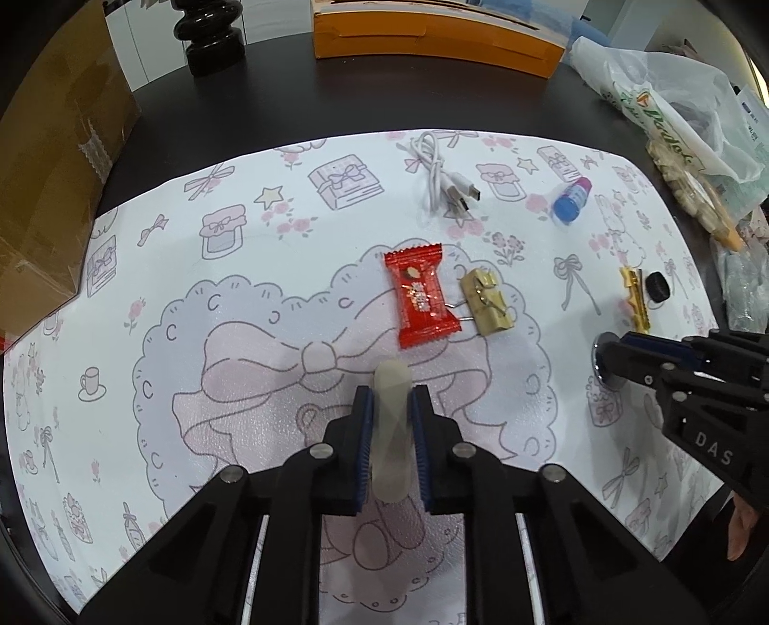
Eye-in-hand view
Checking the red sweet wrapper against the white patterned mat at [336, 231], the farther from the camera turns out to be the white patterned mat.
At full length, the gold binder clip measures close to 3 cm.
